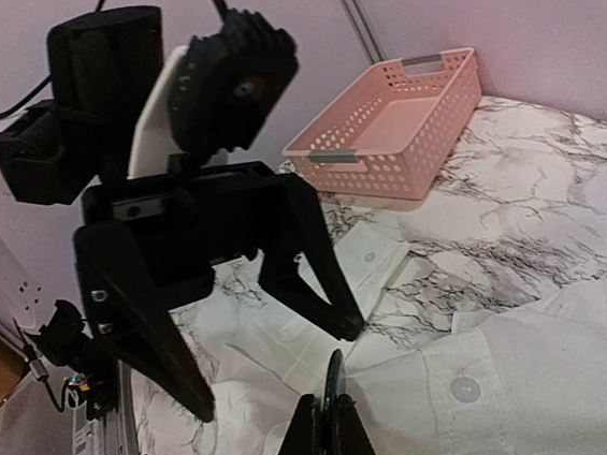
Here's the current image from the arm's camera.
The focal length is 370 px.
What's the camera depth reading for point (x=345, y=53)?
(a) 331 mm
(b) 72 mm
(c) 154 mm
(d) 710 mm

d

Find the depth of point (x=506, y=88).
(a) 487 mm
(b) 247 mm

a

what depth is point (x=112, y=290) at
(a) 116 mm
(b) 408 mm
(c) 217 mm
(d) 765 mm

a

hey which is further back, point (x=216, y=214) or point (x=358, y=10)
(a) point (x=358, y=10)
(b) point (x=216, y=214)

a

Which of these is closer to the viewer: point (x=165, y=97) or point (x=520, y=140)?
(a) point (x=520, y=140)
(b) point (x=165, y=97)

b

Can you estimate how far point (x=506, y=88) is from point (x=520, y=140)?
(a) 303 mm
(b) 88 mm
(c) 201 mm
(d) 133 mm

d

